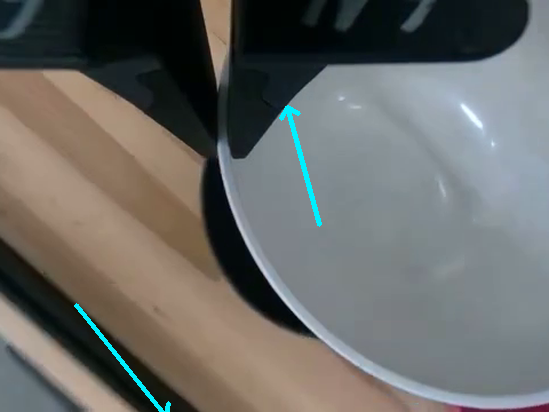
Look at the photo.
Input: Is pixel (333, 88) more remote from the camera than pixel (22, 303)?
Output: no
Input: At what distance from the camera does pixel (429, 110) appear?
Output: The camera is 148 mm from pixel (429, 110).
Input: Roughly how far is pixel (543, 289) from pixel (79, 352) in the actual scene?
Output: Around 247 mm.
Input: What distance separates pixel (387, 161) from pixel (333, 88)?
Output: It comes to 34 mm.
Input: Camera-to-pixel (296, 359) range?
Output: 256 mm, roughly.
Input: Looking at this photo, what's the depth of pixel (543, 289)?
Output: I'd estimate 123 mm.
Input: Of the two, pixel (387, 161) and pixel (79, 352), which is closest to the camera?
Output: I'd say pixel (387, 161).
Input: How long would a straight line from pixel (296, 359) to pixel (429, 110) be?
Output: It's about 186 mm.
